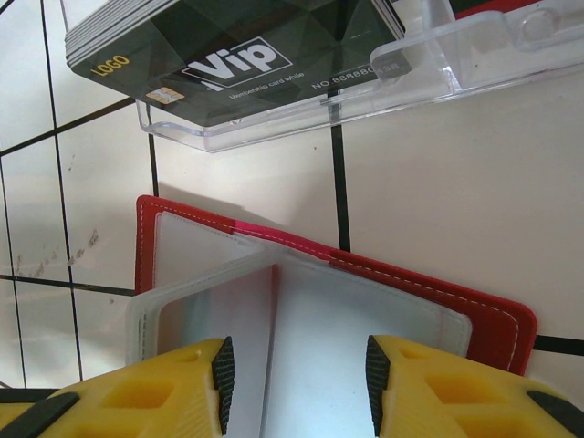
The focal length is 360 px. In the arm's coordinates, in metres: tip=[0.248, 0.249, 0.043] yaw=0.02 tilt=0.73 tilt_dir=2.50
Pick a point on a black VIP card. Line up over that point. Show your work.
Black VIP card: pixel (247, 55)
Where the gripper would land: (348, 326)
Offset right in the image ≈ -0.012 m
Offset up in the image ≈ 0.078 m
Image right, in the arm's axes = (cos(yaw), sin(yaw)) = (cos(0.02), sin(0.02)) = (1.000, 0.020)
Image up, in the arm's axes = (-sin(yaw), cos(yaw)) = (-0.020, 1.000)
Move = offset right * image right + offset up * image up = -0.012 * (1.000, 0.020) + 0.078 * (-0.020, 1.000) = (-0.014, 0.078) m
Target = tip + move = (0.248, 0.249) + (-0.014, 0.078) = (0.234, 0.327) m
Length of the move = sqrt((-0.014)^2 + 0.078^2) = 0.079 m
Lined up already (within 0.02 m)? 0.079 >= 0.02, so no
